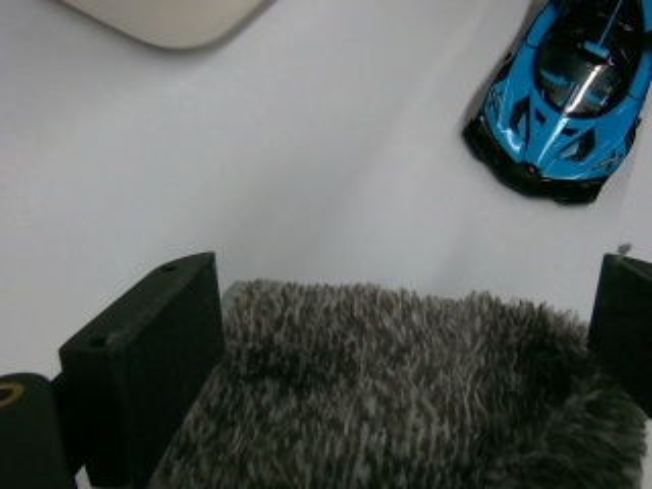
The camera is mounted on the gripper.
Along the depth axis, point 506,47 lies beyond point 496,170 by 3.8cm.
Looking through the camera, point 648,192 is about 19.7cm away.
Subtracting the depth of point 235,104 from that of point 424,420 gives -11.3cm.
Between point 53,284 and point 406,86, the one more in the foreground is point 53,284.
